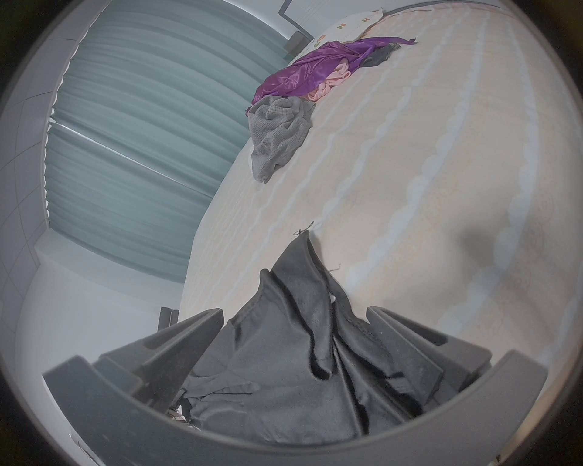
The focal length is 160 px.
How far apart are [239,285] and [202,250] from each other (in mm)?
546

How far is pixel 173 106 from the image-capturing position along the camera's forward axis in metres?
0.899

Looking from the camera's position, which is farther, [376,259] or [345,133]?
[345,133]

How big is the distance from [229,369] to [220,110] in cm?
163.0

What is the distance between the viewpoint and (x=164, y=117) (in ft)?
3.021

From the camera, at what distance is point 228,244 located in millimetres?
408

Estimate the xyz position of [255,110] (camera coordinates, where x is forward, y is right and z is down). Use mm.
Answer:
(294, -80, -275)

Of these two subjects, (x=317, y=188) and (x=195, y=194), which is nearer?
(x=317, y=188)

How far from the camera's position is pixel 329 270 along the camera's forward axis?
0.147 metres

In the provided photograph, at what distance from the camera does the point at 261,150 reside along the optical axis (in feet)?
1.020

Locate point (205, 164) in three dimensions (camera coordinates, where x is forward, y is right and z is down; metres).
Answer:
(1.316, -0.824, -0.654)

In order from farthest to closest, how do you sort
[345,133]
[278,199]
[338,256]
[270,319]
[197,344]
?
[278,199] > [345,133] > [270,319] > [338,256] > [197,344]

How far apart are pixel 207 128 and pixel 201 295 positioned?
1383 mm

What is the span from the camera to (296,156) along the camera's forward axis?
28.6cm

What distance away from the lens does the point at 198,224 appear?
66.01 inches

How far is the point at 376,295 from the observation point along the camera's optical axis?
0.347 ft

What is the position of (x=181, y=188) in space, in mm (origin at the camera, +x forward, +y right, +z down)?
(1370, -1116, -452)

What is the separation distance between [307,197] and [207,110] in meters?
1.490

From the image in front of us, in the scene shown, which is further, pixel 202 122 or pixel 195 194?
pixel 195 194

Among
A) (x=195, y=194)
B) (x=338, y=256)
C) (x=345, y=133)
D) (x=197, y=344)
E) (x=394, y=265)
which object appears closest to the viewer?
(x=197, y=344)

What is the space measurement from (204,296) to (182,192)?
1.422 m

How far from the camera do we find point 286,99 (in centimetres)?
28.4

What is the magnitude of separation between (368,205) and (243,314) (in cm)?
21.6
